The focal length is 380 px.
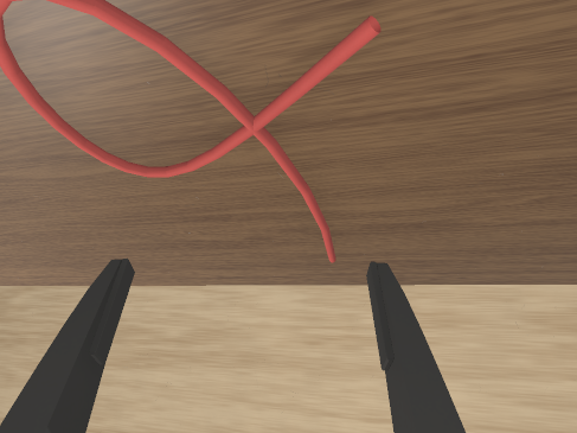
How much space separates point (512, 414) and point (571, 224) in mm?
431

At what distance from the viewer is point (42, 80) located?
0.17 metres

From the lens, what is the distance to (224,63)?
0.524 feet

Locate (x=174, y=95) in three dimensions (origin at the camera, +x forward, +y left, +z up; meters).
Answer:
(0.179, 0.054, 0.057)

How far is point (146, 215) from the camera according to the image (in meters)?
0.31

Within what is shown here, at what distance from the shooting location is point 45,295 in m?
0.89

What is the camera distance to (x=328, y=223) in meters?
0.30

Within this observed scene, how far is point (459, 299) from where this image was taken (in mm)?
659

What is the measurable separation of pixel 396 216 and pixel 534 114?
119 mm

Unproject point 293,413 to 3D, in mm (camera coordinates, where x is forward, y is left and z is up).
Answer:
(647, -7, -333)

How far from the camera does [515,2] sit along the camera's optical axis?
5.15 inches

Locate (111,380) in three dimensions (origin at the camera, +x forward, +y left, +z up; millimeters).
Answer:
(753, 357, -329)

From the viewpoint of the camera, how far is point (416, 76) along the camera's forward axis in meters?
0.16

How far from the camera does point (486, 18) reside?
0.14 meters
